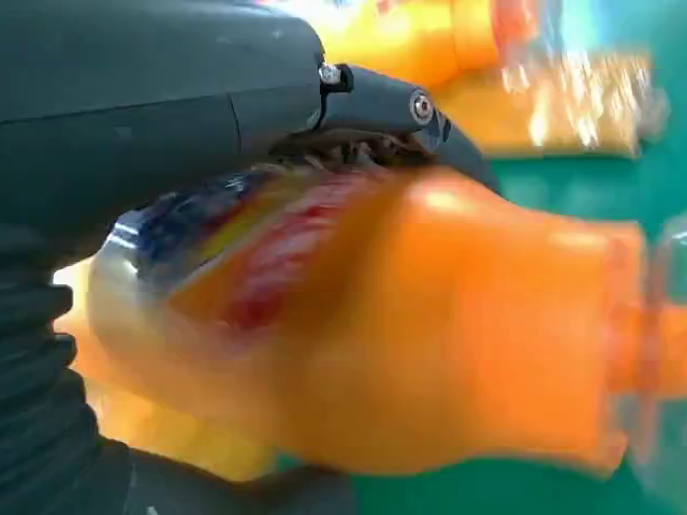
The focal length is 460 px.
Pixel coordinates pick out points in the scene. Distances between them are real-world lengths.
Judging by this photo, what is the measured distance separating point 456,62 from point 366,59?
5.9 cm

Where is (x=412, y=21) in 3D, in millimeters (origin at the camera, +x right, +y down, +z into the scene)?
(43, -146, 282)

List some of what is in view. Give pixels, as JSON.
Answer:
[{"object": "bottle", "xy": [441, 323]}]

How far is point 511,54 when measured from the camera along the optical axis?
0.947 ft

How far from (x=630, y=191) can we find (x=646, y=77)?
11.0cm

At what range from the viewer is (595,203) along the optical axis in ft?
0.676

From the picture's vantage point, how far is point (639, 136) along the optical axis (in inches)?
8.88

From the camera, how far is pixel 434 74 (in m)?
0.293

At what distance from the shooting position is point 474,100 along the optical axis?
0.928 feet

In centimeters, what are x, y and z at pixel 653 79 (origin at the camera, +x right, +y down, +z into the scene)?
(18.7, -10.8, 26.0)

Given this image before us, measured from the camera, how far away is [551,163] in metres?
0.232

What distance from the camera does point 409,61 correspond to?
286mm

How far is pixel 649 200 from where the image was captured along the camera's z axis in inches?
7.73
